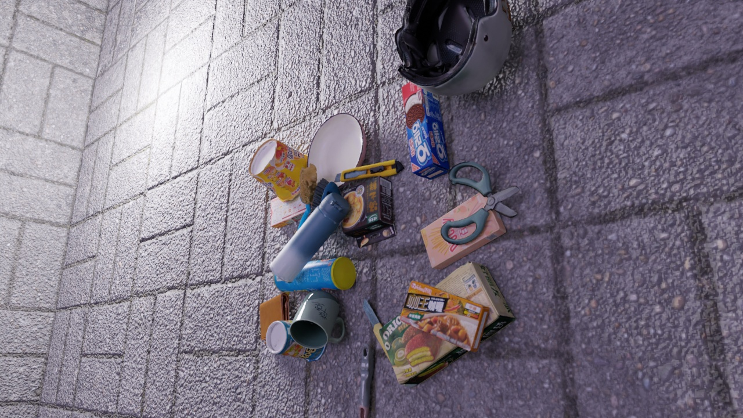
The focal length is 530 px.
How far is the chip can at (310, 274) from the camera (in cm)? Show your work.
Edges: (273, 277), (356, 274)
Physical size across the line of sight ≈ 18.9 cm
Apparent size = √((356 - 273)² + (277 - 274)²) = 83 px
Distance = focal length · physical size / apparent size = 530 · 18.9 / 83 = 120.7 cm
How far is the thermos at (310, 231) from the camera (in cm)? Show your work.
Edges: (343, 197), (276, 278)
Physical size across the line of sight ≈ 22.8 cm
Apparent size = √((343 - 276)² + (278 - 197)²) = 105 px
Distance = focal length · physical size / apparent size = 530 · 22.8 / 105 = 115.1 cm
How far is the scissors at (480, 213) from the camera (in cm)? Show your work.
Edges: (465, 161), (465, 244)
Physical size across the line of sight ≈ 14.8 cm
Apparent size = 244 - 161 = 83 px
Distance = focal length · physical size / apparent size = 530 · 14.8 / 83 = 94.5 cm
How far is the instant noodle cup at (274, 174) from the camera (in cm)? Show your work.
Edges: (250, 160), (299, 187)
Physical size across the line of sight ≈ 14.0 cm
Apparent size = √((299 - 250)² + (187 - 160)²) = 56 px
Distance = focal length · physical size / apparent size = 530 · 14.0 / 56 = 132.5 cm
